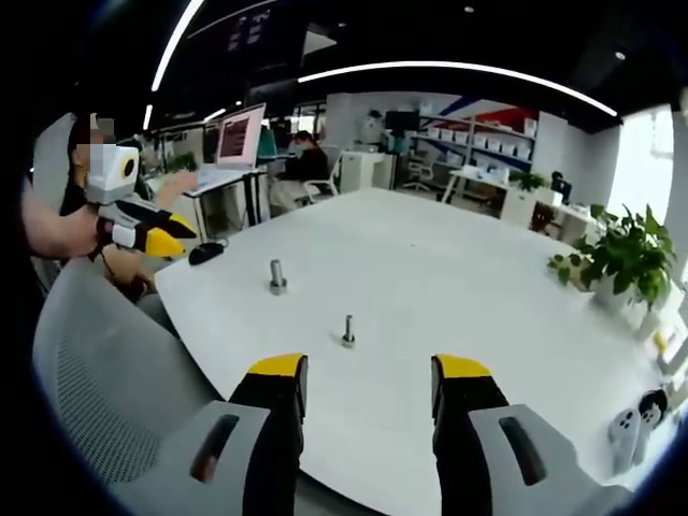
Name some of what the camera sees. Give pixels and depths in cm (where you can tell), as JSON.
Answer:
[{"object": "black mouse", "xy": [204, 253], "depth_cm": 50.0}, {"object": "thin threaded stud", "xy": [347, 330], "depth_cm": 32.5}, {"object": "potted plant", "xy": [629, 256]}, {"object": "thicker stud", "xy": [278, 276], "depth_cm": 41.1}]

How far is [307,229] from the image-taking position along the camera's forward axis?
693 mm

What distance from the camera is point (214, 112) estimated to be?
3.785m

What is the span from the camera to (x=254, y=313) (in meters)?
0.367

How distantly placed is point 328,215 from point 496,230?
0.683 m

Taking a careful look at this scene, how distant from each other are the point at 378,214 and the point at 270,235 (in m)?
0.414

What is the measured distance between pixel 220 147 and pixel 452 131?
16.948ft

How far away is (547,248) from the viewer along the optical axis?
2.371ft

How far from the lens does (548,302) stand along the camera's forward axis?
0.421m

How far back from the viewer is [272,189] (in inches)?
94.26

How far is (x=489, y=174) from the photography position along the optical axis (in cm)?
271.9

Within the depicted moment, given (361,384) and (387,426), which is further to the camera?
(361,384)

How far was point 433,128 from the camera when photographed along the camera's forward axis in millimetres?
4614

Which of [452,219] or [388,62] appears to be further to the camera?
[388,62]

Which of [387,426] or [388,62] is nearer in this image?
[387,426]

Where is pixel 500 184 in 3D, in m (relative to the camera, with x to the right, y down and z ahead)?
(1.836, -0.968, 2.483)

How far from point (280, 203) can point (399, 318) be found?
2.299m

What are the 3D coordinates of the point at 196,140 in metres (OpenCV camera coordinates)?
(-4.024, -2.876, 3.916)
